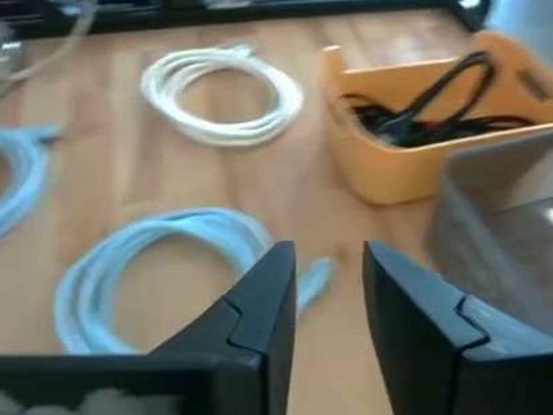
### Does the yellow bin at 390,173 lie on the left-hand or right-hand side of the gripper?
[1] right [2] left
1

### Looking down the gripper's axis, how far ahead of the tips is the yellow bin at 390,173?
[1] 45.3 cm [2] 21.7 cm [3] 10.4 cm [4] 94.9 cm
2

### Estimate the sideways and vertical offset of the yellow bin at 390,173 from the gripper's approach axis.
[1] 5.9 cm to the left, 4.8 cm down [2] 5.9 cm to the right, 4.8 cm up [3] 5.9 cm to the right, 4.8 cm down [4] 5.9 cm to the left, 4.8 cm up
3

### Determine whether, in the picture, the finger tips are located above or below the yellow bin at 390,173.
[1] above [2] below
2

